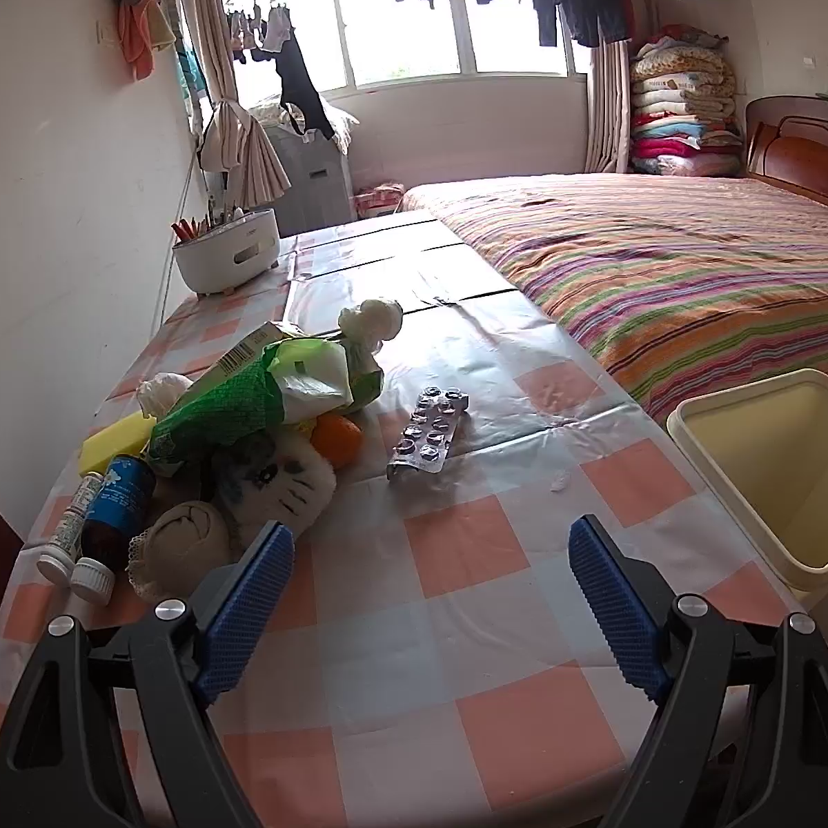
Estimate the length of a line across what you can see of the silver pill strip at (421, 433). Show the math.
True size ≈ 3.2 cm
Endpoints: (405, 427), (450, 446)
Size in the image = sqrt((450 - 405)^2 + (446 - 427)^2) = 49 px
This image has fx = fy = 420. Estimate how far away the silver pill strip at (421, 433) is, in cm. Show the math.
Depth = focal length * true size / size in the image = 420 * 3.2 / 49 = 27.4 cm
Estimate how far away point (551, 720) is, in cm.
13.7
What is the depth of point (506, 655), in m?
0.166
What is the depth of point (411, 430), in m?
0.277
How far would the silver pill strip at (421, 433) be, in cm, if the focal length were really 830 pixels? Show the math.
Depth = focal length * true size / size in the image = 830 * 3.2 / 49 = 54.2 cm
